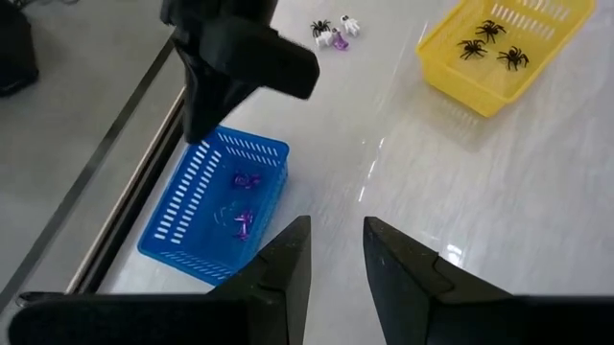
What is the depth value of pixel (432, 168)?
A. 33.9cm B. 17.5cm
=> A.
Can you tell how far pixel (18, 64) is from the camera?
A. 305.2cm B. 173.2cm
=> B.
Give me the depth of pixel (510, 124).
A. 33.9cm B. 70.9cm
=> A.
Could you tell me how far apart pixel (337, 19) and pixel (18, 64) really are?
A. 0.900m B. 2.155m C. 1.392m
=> B.
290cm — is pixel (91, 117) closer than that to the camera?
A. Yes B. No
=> A.
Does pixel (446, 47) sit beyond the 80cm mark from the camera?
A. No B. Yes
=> A.
